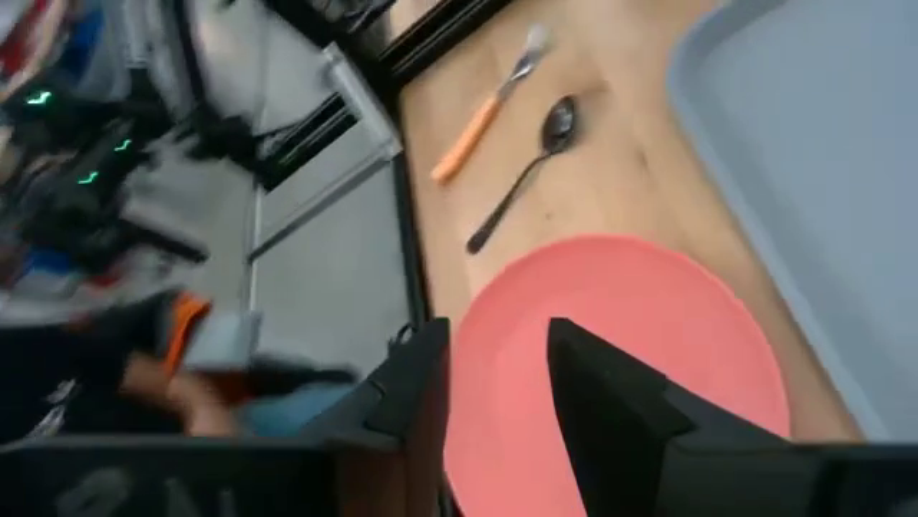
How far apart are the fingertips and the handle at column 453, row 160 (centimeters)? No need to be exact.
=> Approximately 42 cm.
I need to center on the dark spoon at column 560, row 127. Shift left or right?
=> The dark spoon at column 560, row 127? right.
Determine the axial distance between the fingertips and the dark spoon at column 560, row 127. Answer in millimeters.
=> 355 mm along the approach axis.
